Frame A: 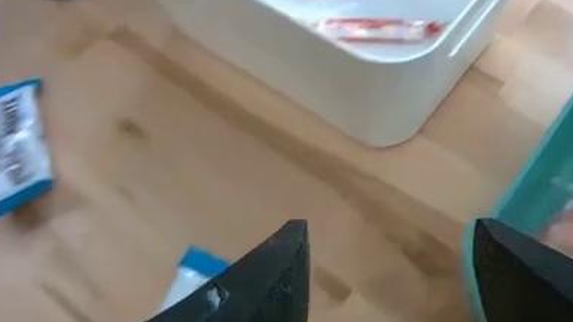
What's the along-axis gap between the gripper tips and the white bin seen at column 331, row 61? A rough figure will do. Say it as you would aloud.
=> eleven centimetres
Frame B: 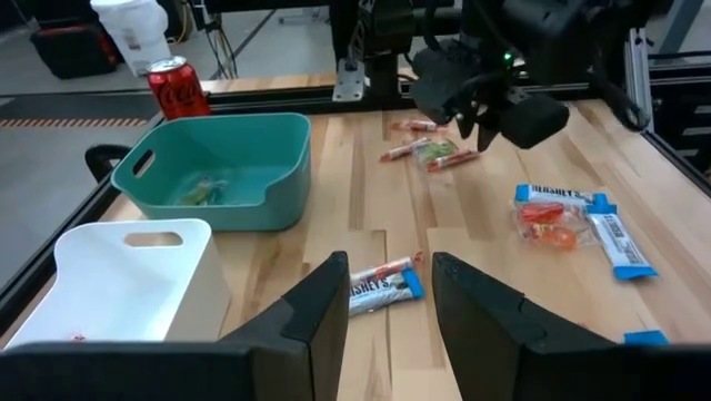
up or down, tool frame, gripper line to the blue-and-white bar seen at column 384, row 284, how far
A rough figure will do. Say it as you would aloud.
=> thirteen centimetres down
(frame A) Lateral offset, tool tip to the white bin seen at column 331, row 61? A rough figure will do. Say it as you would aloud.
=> two centimetres to the left
